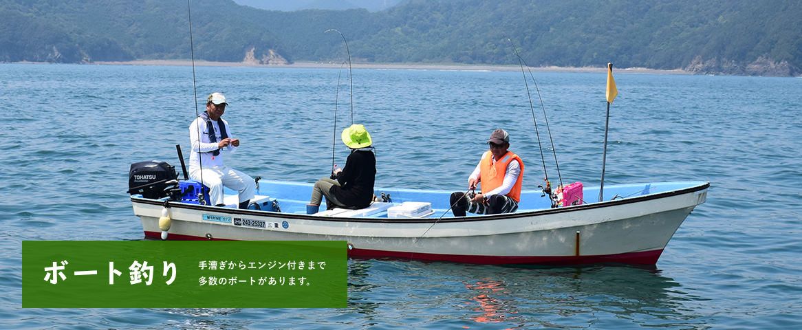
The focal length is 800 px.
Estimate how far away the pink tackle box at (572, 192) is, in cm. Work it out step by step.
Edges: (572, 183), (572, 205)
Real size ≈ 26.8 cm
Size in pixels = 205 − 183 = 22 px
Distance from the camera = focal length × real size ÷ size in pixels = 800 × 26.8 ÷ 22 = 974.5 cm
